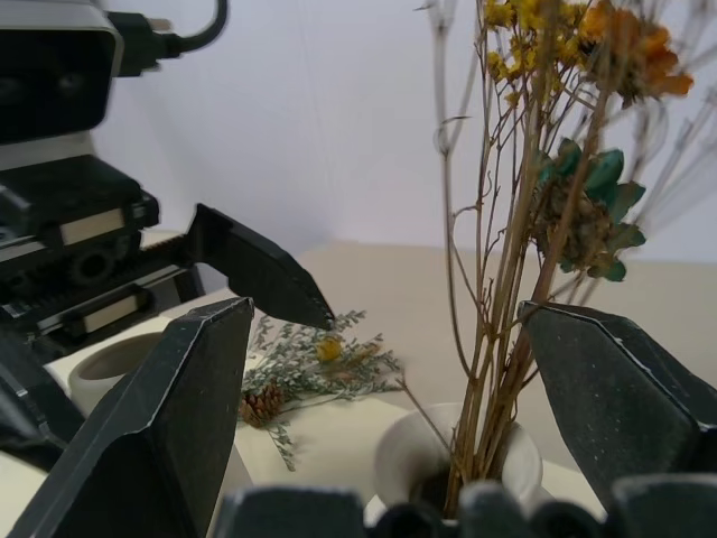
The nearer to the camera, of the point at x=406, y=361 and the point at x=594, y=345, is the point at x=594, y=345.
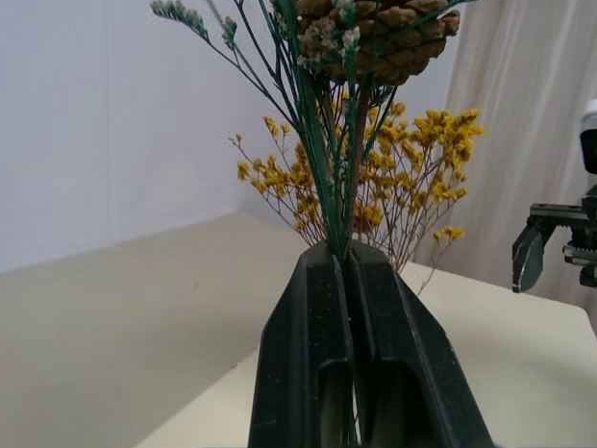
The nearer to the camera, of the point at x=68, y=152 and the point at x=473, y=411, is the point at x=473, y=411.
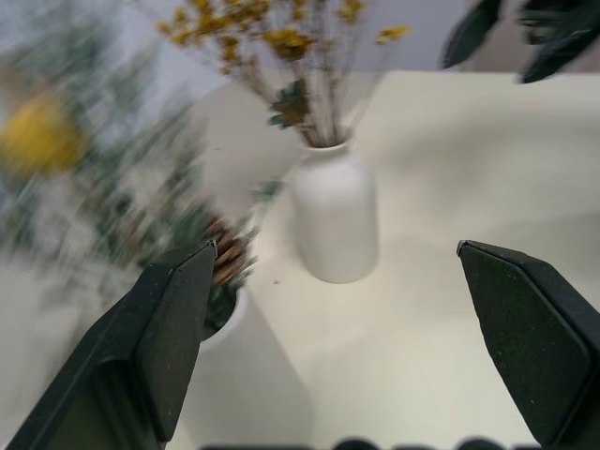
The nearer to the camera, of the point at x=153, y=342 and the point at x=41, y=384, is the point at x=153, y=342.
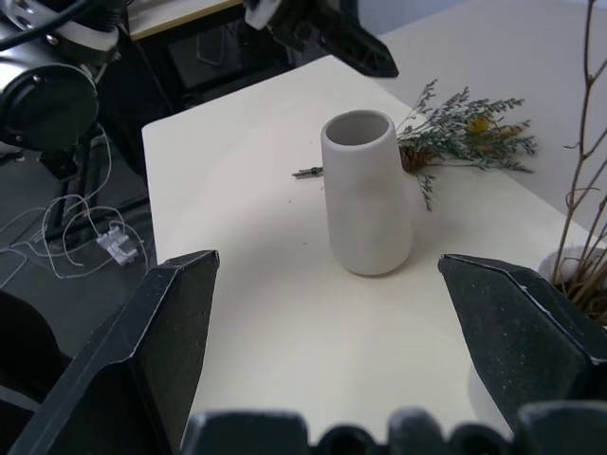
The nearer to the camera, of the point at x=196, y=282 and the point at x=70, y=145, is the point at x=196, y=282.
